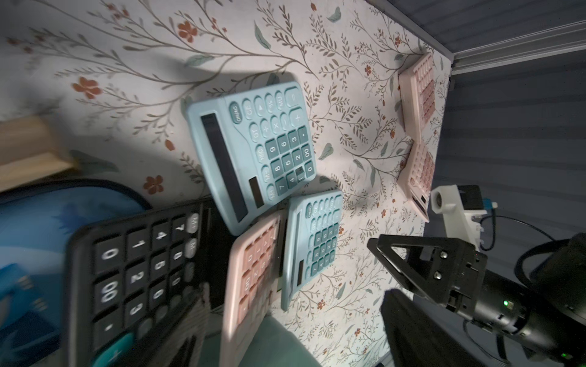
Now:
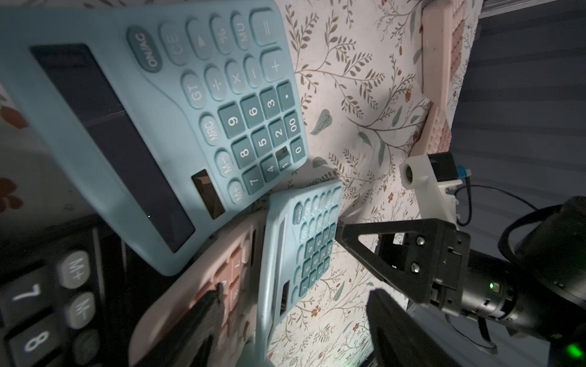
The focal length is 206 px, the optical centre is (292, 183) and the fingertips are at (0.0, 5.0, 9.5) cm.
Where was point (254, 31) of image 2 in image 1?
[286, 99]
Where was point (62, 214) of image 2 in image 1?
[179, 197]
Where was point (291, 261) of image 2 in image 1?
[304, 245]
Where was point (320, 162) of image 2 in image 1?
[324, 180]
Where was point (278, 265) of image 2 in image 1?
[295, 245]
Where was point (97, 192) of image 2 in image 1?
[214, 182]
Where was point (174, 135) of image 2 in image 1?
[243, 156]
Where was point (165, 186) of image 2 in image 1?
[237, 183]
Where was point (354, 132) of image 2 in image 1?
[350, 159]
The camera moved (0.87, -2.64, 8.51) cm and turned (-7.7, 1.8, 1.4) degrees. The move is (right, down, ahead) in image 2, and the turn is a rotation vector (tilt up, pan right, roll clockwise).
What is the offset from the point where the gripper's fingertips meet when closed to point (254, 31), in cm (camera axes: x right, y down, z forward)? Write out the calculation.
Match in image 1: (286, 99)
Lens distortion: small
With the camera's turn undone = (286, 99) rotated by (7.7, -1.8, -1.4) degrees = (276, 65)
Parallax in y = 65 - 31 = 34 px
Pixels from centre = 65 - 183 = -118 px
Depth = (focal length * move down - pixels from centre * move ahead) / parallax = (206 * (-2.64) - (-118) * 8.51) / 34 = (-543.84 - (-1004.18)) / 34 = 460.34 / 34 = 13.5 cm
Right of the camera: about -2.5 cm
Down from the camera: about -9.4 cm
From the fingertips = (right, down, depth) - fingertips = (-2.5, -9.4, 13.5) - (0.0, 5.0, 9.5) = (-2.5, -14.4, 4.0) cm
Would closing now pinch that exact spot? no
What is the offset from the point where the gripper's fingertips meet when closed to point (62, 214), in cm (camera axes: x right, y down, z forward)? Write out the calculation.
Match in image 1: (179, 197)
Lens distortion: small
With the camera's turn undone = (179, 197) rotated by (7.7, -1.8, -1.4) degrees = (171, 172)
Parallax in x = 171 - 62 = 109 px
Pixels from centre = 171 - 292 = -121 px
Depth = (focal length * move right - pixels from centre * move ahead) / parallax = (206 * 0.87 - (-121) * 8.51) / 109 = (179.22 - (-1029.71)) / 109 = 1208.93 / 109 = 11.1 cm
Right of the camera = (x - centre x) * depth / focal length = (62 - 292) * 11.1 / 206 = -12.4 cm
Down from the camera = (y - centre y) * depth / focal length = (214 - 183) * 11.1 / 206 = 1.7 cm
From the fingertips = (right, down, depth) - fingertips = (-12.4, 1.7, 11.1) - (0.0, 5.0, 9.5) = (-12.4, -3.3, 1.6) cm
Would closing now pinch that exact spot? no
